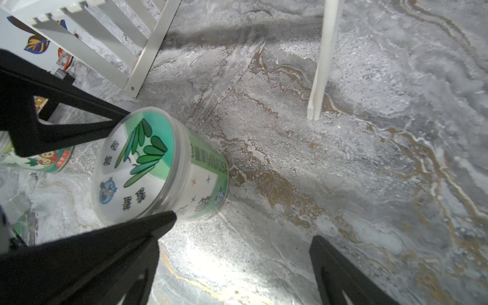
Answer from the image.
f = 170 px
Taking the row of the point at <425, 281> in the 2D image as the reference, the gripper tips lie above it.
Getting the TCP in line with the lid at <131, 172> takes 0.070 m to the left and 0.025 m up.
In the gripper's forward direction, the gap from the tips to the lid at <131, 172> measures 0.031 m.
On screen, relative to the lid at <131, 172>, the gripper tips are lower.
